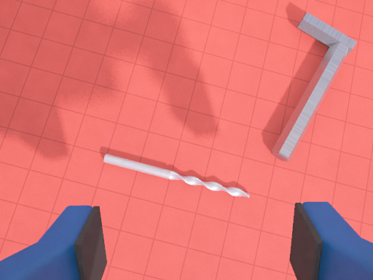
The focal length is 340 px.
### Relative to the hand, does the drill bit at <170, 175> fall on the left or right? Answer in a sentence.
The drill bit at <170, 175> is positioned to the gripper's left.

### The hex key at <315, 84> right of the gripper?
yes

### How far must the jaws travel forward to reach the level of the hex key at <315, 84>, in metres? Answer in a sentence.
The approach depth from the fingertips to the hex key at <315, 84> is about 0.067 metres.

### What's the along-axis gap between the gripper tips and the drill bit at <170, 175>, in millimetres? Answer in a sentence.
The forward distance from the fingertips along the approach axis to the drill bit at <170, 175> is 43 millimetres.

